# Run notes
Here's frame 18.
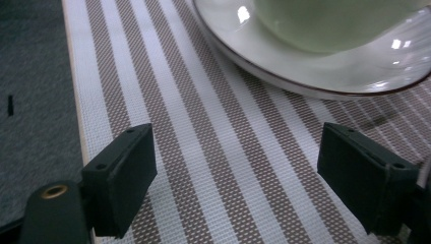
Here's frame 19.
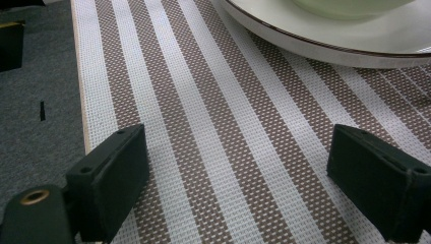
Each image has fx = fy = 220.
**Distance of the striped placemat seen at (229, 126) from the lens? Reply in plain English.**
I'd estimate 11.2 centimeters.

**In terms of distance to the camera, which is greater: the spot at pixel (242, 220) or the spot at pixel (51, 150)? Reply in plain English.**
Farther: the spot at pixel (51, 150)

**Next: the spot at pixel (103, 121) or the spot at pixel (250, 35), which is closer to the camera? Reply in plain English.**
The spot at pixel (103, 121) sits closer.

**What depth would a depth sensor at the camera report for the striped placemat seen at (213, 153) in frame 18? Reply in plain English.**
The striped placemat seen at (213, 153) in frame 18 sits about 12.8 centimeters away.

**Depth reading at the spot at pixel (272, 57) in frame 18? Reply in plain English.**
Maybe 16.9 centimeters.

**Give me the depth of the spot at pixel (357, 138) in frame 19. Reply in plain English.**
About 7.3 centimeters from the camera.

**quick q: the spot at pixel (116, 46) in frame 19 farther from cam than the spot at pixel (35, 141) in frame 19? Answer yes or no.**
no

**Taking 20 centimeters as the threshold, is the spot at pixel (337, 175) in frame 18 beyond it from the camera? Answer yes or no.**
no

